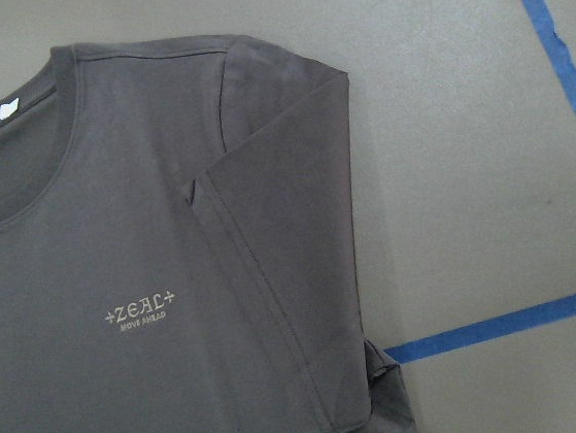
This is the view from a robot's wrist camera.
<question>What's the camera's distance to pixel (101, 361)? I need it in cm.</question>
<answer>31.7 cm</answer>
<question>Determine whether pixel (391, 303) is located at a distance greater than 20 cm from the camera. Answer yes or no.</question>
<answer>yes</answer>
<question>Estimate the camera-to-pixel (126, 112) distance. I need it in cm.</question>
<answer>34.1 cm</answer>
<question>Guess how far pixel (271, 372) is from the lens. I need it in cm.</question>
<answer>27.9 cm</answer>
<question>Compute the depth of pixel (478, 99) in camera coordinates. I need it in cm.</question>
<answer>26.8 cm</answer>
